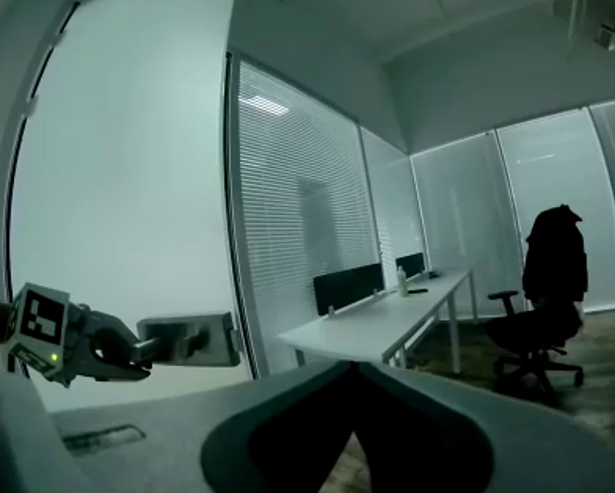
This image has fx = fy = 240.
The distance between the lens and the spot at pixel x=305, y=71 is 155cm.
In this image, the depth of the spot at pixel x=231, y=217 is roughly 109cm.
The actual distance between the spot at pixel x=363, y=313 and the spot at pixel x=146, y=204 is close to 116cm.
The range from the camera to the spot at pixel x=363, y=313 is 129cm.
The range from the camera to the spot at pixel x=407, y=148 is 268cm.
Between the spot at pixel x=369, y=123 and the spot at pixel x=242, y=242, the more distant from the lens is the spot at pixel x=369, y=123.
